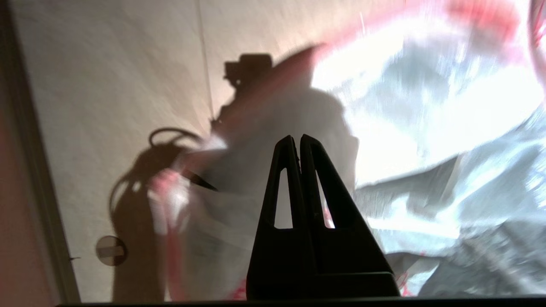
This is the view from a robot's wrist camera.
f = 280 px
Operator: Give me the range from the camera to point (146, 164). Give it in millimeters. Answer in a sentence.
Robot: The estimated depth of point (146, 164) from the camera is 475 mm.
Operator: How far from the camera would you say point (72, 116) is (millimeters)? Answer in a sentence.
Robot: The camera sees point (72, 116) at a depth of 471 mm.
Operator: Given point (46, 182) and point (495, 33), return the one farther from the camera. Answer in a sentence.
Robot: From the camera's viewpoint, the farther of point (46, 182) and point (495, 33) is point (46, 182).
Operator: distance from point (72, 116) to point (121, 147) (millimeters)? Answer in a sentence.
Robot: The actual distance between point (72, 116) and point (121, 147) is close to 98 mm.
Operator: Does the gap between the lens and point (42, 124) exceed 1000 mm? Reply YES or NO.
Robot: NO
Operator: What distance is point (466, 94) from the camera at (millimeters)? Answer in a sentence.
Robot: From the look of it, point (466, 94) is 416 mm from the camera.
